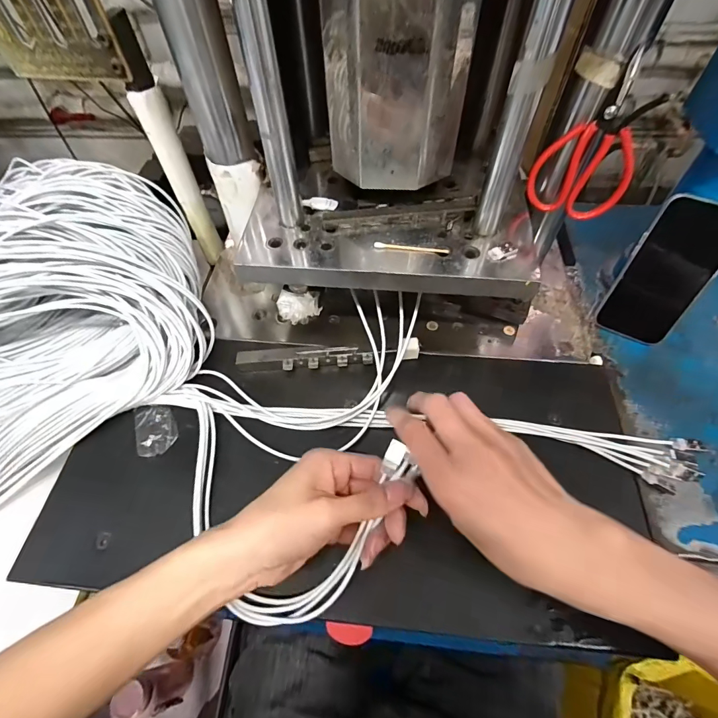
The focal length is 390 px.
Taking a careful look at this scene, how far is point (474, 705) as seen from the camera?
0.42 metres

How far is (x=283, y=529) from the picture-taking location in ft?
0.83

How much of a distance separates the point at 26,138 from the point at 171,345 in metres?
2.11

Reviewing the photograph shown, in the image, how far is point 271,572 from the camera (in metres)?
0.26

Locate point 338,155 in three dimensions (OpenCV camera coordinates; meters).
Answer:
(-0.019, -0.184, 0.350)

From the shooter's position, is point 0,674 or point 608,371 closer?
point 0,674

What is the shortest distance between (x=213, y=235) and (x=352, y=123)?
0.874 feet

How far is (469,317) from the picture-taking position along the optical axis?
0.47m

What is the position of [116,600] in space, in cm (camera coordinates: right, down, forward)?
(-16.2, 16.1, 25.9)

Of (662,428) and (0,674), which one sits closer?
(0,674)

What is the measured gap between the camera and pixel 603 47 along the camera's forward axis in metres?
0.30

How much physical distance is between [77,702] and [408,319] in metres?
0.39

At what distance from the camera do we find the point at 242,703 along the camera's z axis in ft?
1.41

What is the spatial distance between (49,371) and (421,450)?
396mm

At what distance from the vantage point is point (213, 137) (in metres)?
0.39

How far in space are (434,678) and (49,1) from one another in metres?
0.75

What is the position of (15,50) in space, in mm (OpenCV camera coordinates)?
(-293, -263, 330)

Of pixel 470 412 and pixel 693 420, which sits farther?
pixel 693 420

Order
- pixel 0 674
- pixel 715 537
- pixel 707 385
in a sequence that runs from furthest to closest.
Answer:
pixel 707 385, pixel 715 537, pixel 0 674

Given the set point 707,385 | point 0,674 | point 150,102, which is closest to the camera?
point 0,674

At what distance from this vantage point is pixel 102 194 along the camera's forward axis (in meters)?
0.39

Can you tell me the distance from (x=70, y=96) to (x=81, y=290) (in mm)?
1857

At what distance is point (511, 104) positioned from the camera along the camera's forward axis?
28.2cm
